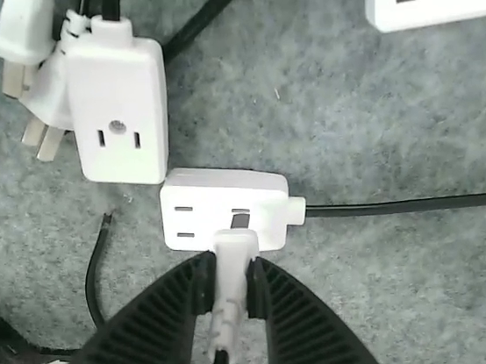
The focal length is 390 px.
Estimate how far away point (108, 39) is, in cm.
12.1
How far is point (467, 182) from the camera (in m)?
0.163
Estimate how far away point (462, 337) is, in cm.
20.0
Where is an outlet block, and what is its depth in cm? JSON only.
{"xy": [193, 206], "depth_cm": 15.2}
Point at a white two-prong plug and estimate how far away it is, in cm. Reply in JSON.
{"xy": [234, 244], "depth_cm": 13.3}
